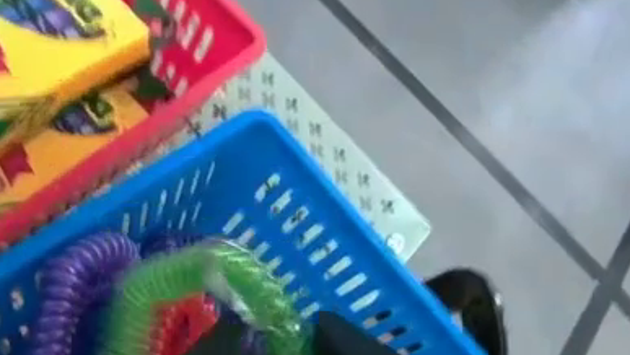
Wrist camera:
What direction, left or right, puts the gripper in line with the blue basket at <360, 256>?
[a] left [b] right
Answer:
b
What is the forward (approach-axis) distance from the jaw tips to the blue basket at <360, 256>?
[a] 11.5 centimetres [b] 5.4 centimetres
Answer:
b
